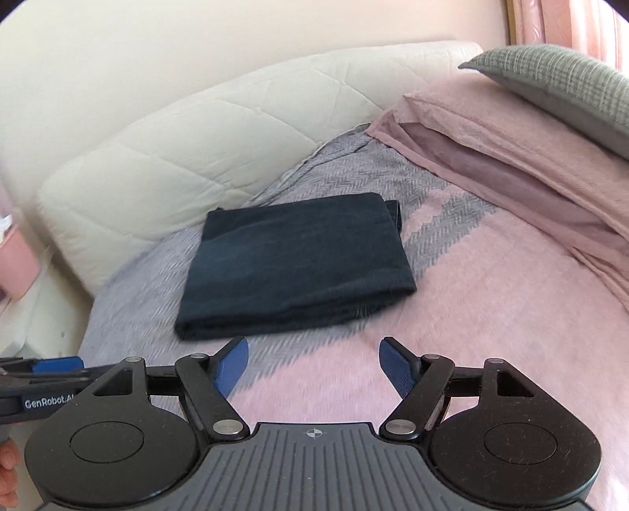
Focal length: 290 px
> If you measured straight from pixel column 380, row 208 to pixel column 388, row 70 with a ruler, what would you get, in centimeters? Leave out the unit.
48.4
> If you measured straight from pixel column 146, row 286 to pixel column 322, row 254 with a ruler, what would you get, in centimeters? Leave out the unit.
30.8
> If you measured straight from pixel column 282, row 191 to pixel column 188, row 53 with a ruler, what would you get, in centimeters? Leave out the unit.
44.1
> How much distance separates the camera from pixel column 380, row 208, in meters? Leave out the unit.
0.432
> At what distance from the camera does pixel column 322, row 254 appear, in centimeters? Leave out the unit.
39.2
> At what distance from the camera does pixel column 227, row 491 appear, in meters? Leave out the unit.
0.039
